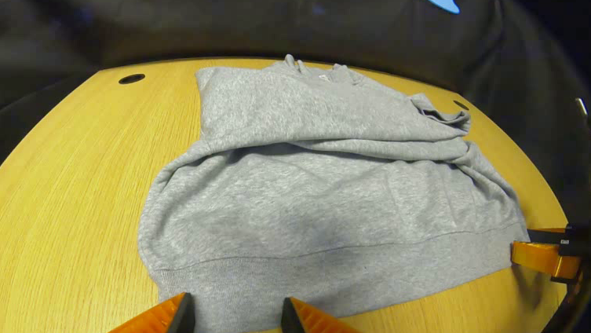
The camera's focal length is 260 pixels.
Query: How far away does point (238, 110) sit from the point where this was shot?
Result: approx. 25.2 cm
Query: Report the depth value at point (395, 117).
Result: approx. 29.9 cm
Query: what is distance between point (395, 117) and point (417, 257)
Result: approx. 19.8 cm
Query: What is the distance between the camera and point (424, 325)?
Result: approx. 13.2 cm
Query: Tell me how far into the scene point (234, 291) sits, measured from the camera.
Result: approx. 12.8 cm
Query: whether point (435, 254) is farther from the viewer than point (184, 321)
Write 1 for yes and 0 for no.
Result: 1
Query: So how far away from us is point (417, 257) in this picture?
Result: approx. 17.1 cm
